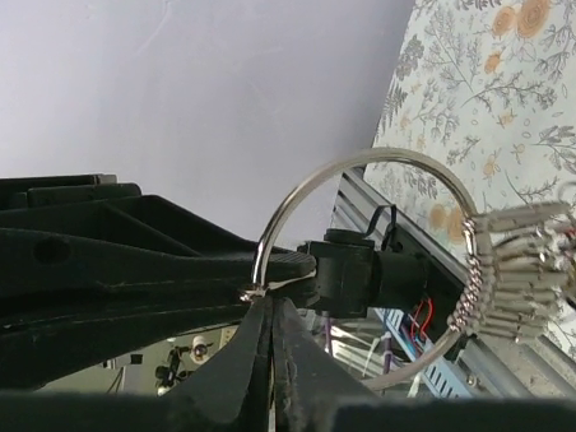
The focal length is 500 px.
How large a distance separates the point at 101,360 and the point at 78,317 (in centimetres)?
1.5

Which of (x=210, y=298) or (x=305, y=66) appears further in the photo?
(x=305, y=66)

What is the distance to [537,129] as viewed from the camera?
1.418 ft

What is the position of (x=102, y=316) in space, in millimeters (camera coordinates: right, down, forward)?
(-55, 30, 144)

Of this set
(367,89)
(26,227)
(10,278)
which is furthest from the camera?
(367,89)

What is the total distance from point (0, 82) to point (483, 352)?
2.224 feet

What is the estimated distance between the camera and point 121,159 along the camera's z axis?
74.3 cm

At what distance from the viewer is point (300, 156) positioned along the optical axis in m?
0.801

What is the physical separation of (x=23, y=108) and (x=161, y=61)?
0.659 ft

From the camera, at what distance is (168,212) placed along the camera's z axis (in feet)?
0.634

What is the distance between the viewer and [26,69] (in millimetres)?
669

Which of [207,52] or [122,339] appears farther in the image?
[207,52]

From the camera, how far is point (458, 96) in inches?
21.59

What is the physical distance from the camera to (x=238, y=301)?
0.509 feet

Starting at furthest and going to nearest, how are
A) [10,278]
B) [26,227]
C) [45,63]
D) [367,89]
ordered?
[367,89], [45,63], [26,227], [10,278]

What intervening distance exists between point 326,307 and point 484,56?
0.980 ft

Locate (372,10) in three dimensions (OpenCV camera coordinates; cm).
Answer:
(12.2, -29.5, 73.7)

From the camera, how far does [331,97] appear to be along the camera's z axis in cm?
77.4

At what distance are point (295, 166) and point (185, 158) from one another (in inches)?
6.80

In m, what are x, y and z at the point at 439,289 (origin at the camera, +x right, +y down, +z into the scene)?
(0.156, 0.077, 0.516)

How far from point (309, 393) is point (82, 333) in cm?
9.1

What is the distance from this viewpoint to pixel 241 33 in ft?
2.334
